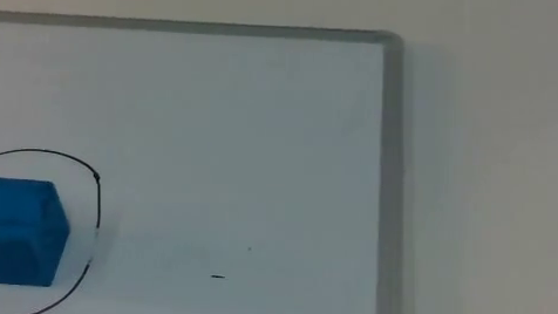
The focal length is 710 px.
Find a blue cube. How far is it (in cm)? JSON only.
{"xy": [11, 232], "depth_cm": 43.0}
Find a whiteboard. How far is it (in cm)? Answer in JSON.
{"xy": [230, 140], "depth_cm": 55.1}
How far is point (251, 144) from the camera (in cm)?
54.8
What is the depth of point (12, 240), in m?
0.431
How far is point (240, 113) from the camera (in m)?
0.572
